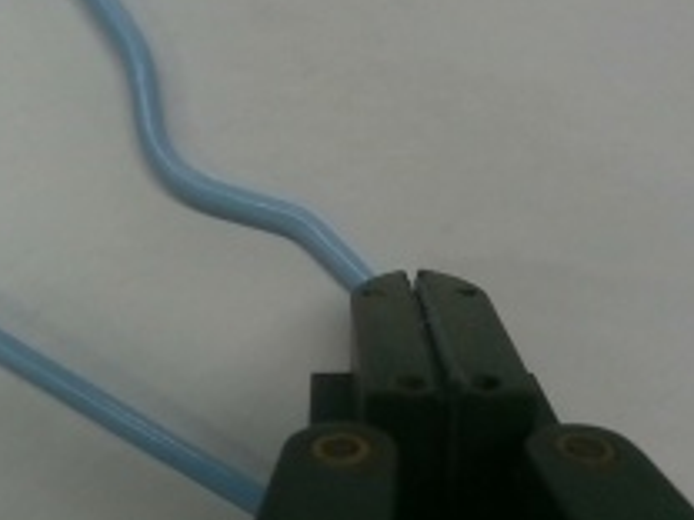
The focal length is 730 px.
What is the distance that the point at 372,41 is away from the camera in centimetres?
13.2

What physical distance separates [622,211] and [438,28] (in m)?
0.048

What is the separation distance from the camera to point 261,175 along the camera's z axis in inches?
5.05

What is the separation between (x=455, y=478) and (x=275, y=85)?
0.267ft

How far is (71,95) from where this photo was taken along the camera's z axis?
0.122 meters

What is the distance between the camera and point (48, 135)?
121 millimetres

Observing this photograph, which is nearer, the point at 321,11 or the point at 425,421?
the point at 425,421

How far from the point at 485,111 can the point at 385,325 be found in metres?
0.062

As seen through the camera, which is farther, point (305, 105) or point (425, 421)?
point (305, 105)

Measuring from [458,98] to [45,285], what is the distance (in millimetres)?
79

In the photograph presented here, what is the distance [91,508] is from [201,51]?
0.261 feet

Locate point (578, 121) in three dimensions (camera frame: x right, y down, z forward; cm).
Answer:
(4.3, -2.5, 13.5)

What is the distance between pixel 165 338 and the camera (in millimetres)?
123

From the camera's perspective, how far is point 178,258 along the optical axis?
0.125 metres

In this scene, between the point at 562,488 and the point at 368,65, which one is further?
the point at 368,65

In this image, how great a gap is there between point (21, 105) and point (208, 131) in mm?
30

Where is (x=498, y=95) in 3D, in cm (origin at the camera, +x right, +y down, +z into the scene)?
(2.8, -3.0, 13.4)

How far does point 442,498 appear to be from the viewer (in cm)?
7.2

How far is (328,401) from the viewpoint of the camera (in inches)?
3.23

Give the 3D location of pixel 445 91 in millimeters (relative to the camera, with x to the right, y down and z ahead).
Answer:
(18, -30, 133)

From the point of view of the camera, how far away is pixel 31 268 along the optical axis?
0.395 ft
